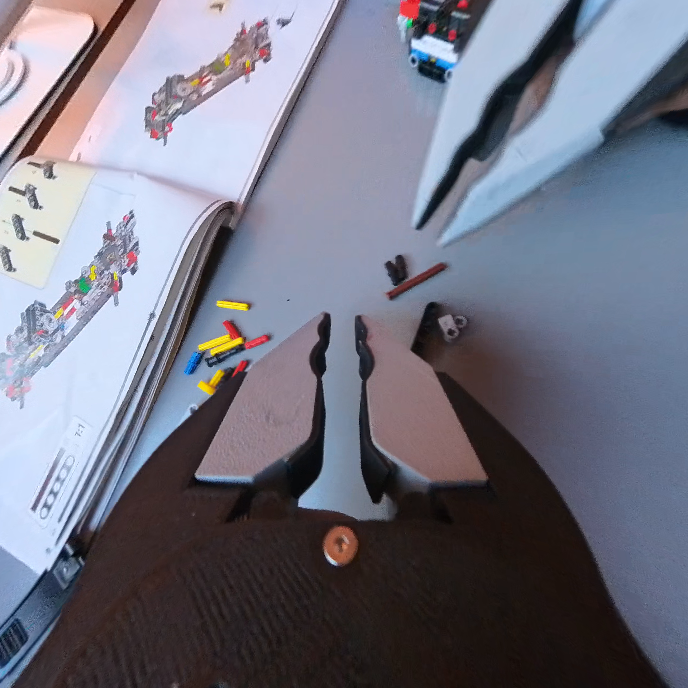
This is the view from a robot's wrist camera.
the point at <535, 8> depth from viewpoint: 0.10 m.
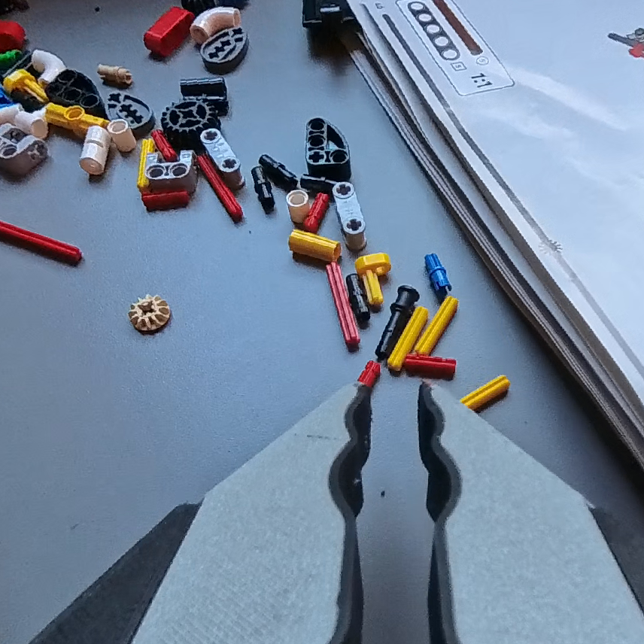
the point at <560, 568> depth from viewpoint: 0.08 m.
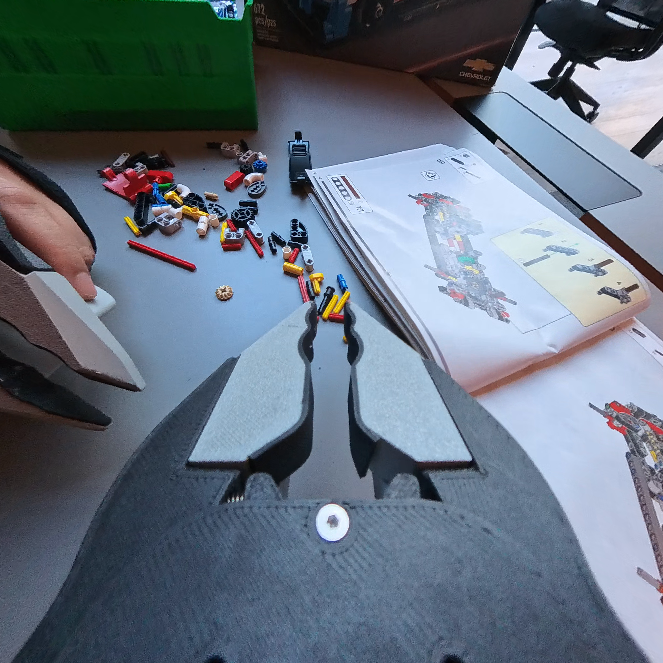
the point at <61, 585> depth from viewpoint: 0.13 m.
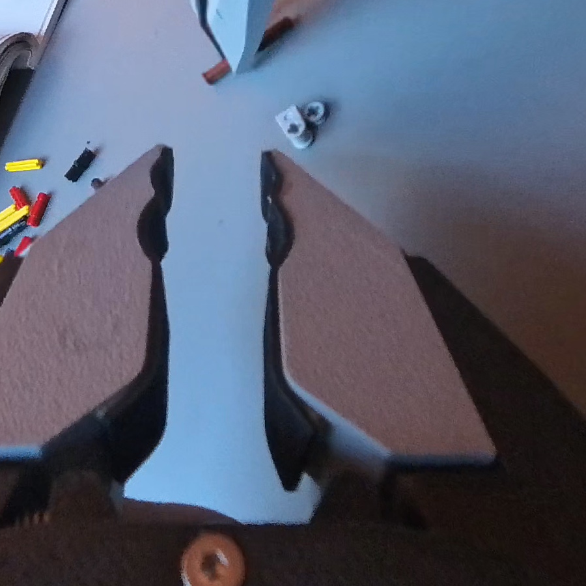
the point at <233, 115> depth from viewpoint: 0.19 m.
